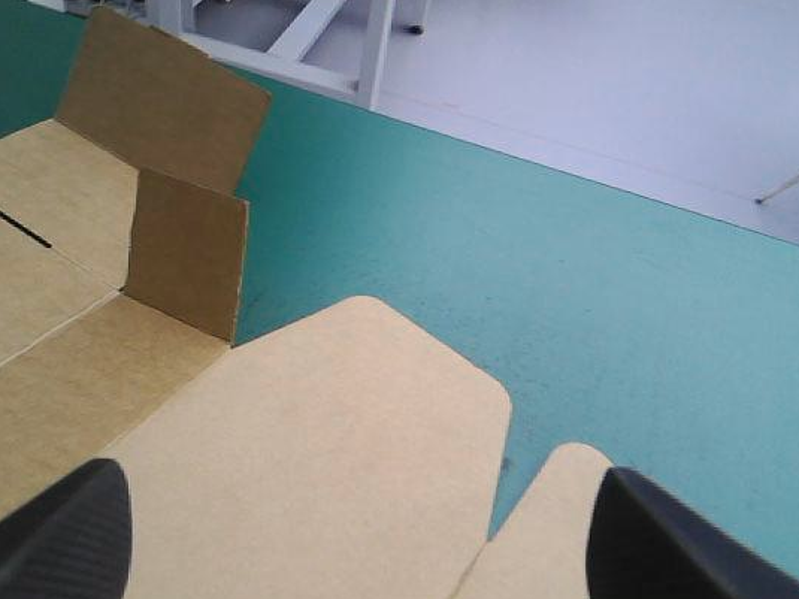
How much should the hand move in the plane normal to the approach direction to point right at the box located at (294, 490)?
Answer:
33 mm left and 151 mm down
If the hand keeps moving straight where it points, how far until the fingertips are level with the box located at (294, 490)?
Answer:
233 mm
